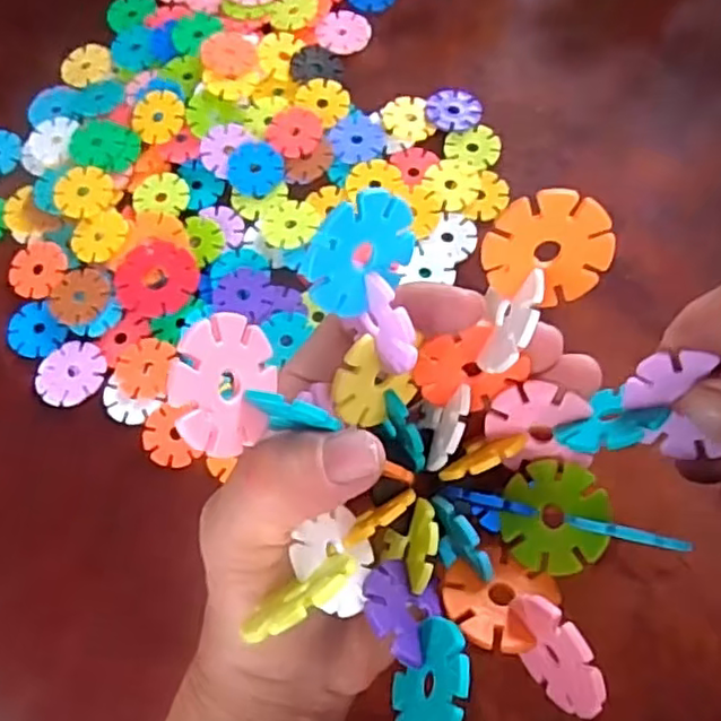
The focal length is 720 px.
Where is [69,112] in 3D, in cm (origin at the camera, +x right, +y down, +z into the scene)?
(-17.1, -14.6, 42.1)

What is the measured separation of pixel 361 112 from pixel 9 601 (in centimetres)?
31.4

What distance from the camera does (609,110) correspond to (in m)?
0.404

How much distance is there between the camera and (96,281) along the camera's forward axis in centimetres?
37.8

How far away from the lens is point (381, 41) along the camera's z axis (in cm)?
43.7

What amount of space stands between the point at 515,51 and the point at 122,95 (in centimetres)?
23.6

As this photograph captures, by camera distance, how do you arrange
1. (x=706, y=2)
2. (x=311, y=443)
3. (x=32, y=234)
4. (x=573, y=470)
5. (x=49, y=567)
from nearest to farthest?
(x=311, y=443)
(x=573, y=470)
(x=49, y=567)
(x=32, y=234)
(x=706, y=2)

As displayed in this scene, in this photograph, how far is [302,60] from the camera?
1.392 feet

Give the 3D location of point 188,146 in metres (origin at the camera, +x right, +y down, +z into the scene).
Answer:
(-0.098, -0.122, 0.407)

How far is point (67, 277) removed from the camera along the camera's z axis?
0.379m

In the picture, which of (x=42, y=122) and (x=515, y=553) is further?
(x=42, y=122)

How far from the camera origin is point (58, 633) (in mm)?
324

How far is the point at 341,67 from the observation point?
0.428 meters

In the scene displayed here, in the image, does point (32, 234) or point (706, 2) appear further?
point (706, 2)

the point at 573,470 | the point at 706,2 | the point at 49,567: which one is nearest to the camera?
the point at 573,470

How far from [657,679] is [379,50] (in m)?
0.366

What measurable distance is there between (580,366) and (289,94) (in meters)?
0.286

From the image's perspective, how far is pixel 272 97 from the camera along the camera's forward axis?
16.42 inches

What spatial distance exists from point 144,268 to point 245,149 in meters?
0.090

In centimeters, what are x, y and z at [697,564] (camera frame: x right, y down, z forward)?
(14.7, 8.9, 31.2)

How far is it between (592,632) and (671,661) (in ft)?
0.114

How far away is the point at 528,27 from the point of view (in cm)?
44.2
